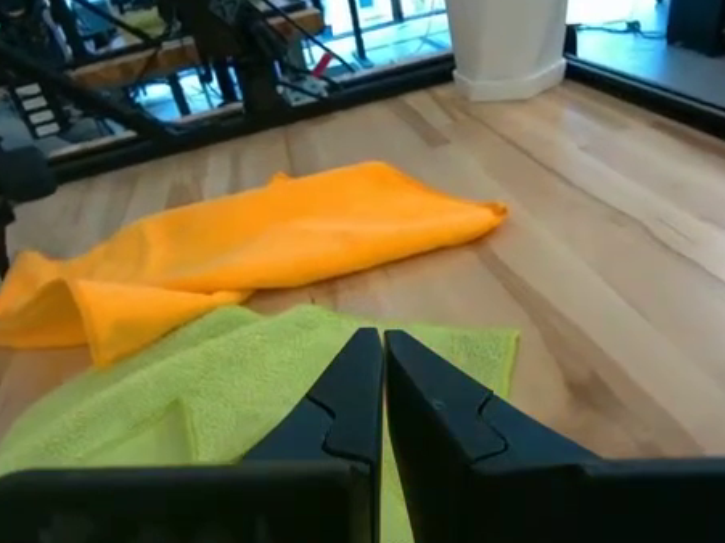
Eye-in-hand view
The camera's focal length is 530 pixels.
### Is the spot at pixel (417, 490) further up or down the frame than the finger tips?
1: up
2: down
2

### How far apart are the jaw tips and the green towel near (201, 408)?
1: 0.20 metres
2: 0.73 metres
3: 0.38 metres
1

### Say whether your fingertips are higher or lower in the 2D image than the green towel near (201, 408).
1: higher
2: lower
1

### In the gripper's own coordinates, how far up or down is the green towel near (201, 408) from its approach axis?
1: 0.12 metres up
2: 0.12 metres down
2

